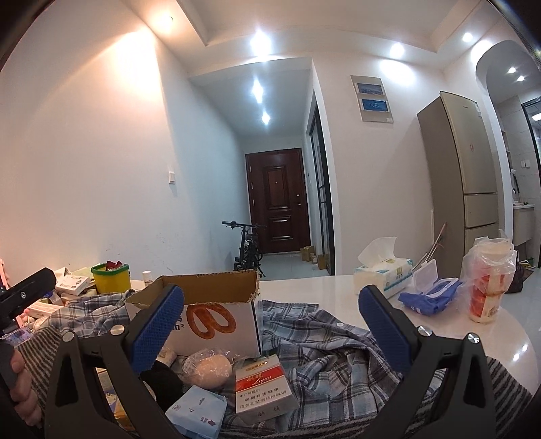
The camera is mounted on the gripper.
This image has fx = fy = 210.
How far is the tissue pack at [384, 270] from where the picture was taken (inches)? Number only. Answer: 15.2
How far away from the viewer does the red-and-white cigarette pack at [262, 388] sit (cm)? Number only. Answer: 16.0
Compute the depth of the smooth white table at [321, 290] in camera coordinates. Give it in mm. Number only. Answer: 499
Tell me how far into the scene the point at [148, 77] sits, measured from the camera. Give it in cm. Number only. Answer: 100.9
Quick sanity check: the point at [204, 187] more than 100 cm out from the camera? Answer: yes
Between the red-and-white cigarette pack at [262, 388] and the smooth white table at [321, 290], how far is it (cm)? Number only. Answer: 36.7
